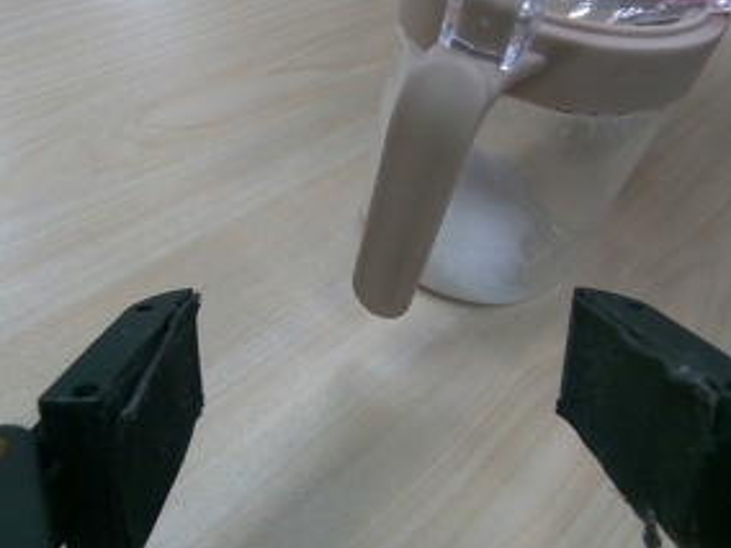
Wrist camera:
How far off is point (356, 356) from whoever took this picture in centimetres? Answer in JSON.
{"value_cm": 16.9}
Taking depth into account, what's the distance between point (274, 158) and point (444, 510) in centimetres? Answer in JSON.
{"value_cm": 14.7}
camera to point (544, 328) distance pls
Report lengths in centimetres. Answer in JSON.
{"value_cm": 18.8}
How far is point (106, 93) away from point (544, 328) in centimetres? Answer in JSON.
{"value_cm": 20.2}
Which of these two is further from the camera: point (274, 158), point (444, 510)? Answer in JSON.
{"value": "point (274, 158)"}
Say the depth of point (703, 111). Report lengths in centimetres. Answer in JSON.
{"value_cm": 30.3}
